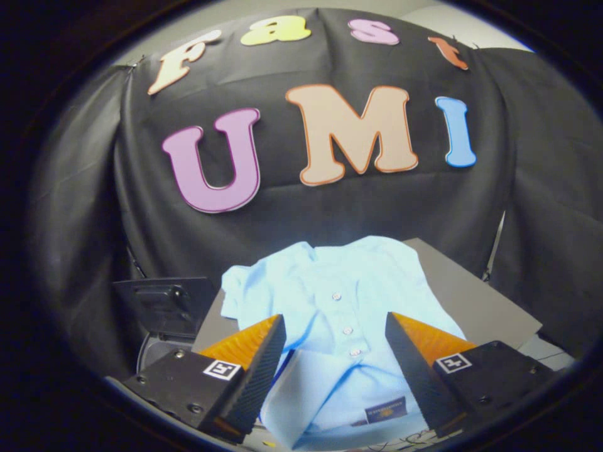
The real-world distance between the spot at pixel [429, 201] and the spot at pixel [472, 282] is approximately 17.1 inches.
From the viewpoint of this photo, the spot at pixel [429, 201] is 21.7 inches away.
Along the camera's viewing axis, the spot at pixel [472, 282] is 7.8 inches out.
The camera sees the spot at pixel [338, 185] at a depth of 20.7 inches.
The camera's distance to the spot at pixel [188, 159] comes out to 19.5 inches.
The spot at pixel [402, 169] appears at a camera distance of 20.2 inches.
